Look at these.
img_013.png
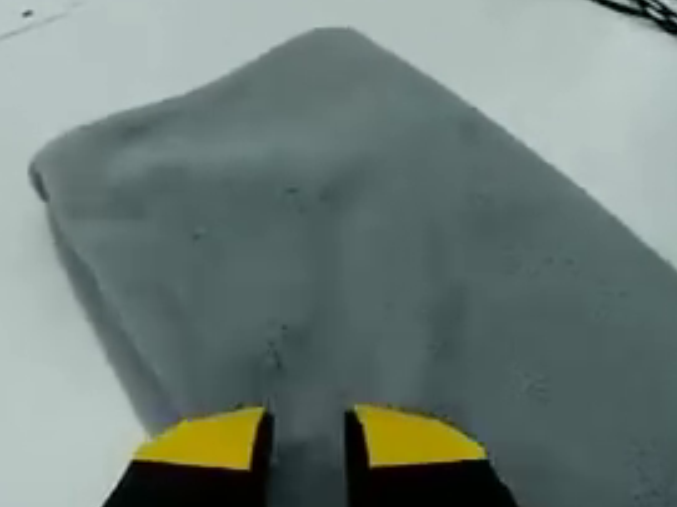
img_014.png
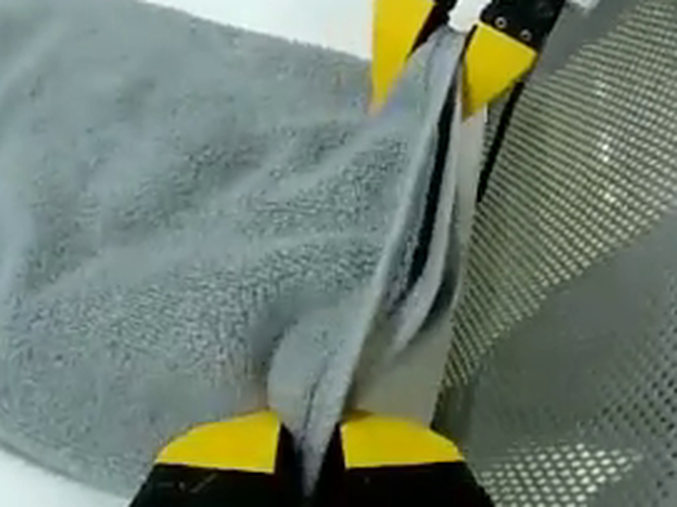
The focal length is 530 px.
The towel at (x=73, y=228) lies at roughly 5.9 inches from the camera.
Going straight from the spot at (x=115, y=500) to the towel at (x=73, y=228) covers 3.3 inches.
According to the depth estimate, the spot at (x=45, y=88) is 7.1 inches from the camera.
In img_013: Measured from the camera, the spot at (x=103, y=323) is 6.8 inches away.
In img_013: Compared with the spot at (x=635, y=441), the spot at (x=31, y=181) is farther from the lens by 2.1 inches.
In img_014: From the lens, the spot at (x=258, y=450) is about 3.6 inches away.
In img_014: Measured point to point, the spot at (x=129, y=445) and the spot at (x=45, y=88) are 5.6 inches apart.
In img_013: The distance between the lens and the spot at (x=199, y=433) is 3.9 inches.
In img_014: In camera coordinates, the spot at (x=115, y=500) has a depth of 5.1 inches.
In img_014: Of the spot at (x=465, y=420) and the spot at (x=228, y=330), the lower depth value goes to the spot at (x=228, y=330).
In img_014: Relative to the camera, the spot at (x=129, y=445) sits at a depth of 4.9 inches.
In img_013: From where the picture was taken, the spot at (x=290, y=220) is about 7.7 inches away.
